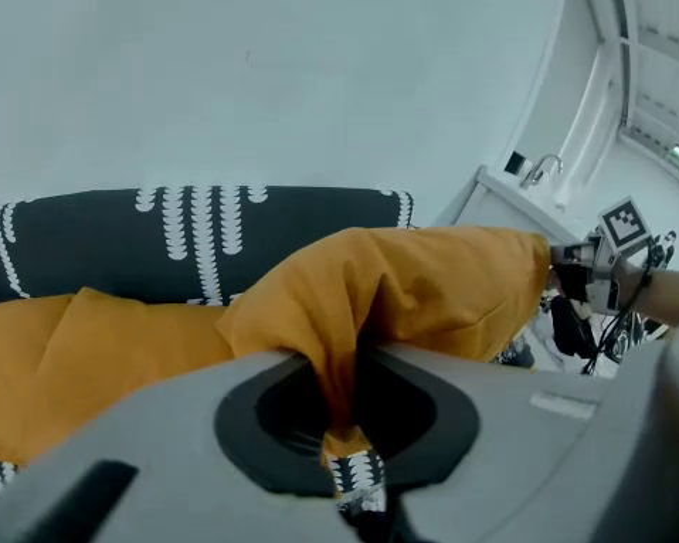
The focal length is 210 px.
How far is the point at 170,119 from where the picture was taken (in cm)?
30.4

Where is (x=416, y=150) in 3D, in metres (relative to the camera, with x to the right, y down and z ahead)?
(0.258, -0.388, 0.614)

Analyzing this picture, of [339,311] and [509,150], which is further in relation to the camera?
[509,150]

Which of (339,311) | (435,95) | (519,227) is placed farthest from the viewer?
(519,227)

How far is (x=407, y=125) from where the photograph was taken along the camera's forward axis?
20.98 inches

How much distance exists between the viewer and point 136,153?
315mm

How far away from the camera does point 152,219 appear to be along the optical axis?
1.225 ft

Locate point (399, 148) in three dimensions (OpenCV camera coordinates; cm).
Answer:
(19.0, -37.6, 58.3)

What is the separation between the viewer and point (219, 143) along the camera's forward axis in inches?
15.30

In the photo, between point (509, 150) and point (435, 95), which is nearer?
point (435, 95)

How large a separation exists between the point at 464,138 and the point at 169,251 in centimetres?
100.8

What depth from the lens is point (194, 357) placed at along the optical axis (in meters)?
0.311

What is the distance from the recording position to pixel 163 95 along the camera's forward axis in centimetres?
26.2

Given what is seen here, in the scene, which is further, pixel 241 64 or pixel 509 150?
pixel 509 150

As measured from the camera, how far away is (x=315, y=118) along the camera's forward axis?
43.2 cm

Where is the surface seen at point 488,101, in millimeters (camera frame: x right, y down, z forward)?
(567, -601, 551)

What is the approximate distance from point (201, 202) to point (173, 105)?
0.222 meters

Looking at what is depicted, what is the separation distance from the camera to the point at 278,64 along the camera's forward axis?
0.310 m

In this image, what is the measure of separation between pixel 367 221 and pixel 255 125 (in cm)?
41.0

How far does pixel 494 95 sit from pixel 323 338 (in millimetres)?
992

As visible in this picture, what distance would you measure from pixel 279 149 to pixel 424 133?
18.17 inches

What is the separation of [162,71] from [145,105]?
80 mm

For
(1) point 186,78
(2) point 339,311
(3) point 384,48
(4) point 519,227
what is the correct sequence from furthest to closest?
(4) point 519,227 → (3) point 384,48 → (1) point 186,78 → (2) point 339,311
